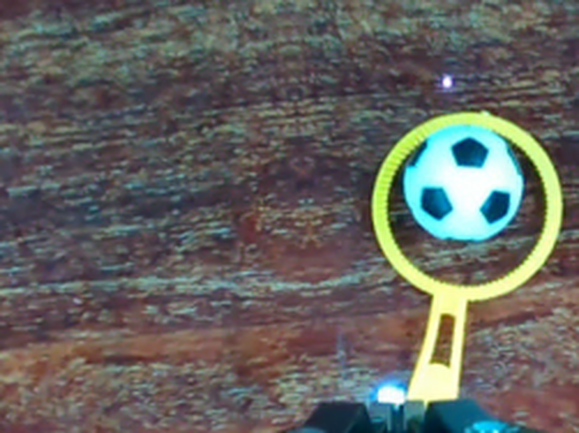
the ball near 460,176 span across	34 millimetres
depth of the ball near 460,176	292 millimetres
